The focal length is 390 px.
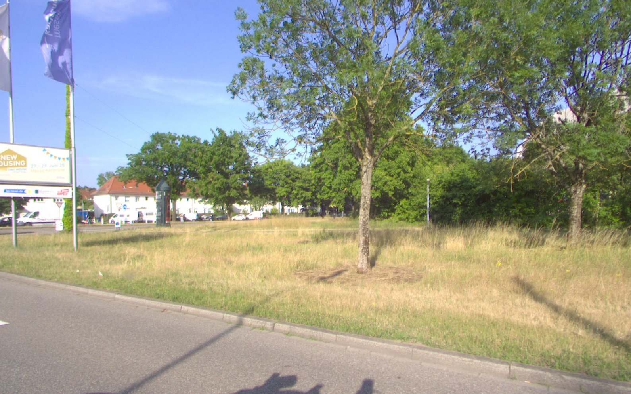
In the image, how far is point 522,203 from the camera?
1040 inches

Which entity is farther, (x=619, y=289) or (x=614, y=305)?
(x=619, y=289)

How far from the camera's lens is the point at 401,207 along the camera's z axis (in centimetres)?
3382

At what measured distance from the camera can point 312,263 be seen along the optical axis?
11.9m

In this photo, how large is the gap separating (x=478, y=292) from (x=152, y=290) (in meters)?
6.44

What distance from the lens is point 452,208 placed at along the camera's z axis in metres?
27.7

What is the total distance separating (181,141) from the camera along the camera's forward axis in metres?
58.9

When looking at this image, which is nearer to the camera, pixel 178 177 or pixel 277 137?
pixel 277 137

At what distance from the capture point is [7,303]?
23.4 ft

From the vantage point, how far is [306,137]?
1370 cm

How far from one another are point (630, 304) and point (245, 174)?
4412 centimetres

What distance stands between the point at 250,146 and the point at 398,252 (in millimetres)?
6305

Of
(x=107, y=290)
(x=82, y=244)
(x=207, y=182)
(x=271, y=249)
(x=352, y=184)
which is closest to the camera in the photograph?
(x=107, y=290)

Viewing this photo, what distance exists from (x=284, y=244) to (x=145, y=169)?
45.9m

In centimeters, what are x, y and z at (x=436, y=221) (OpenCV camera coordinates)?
(903, 174, 2874)

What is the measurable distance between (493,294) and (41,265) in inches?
489

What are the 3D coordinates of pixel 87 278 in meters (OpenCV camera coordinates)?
(-5.41, 1.87, 9.30)

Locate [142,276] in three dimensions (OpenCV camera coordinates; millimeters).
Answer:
(-4275, 1888, 9628)

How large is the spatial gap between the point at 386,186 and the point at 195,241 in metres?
16.6

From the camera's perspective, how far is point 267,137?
42.4ft

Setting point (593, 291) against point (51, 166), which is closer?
point (593, 291)

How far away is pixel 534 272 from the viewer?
8973 millimetres

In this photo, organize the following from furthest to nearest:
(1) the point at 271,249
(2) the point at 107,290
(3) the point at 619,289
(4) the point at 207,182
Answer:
(4) the point at 207,182 → (1) the point at 271,249 → (2) the point at 107,290 → (3) the point at 619,289
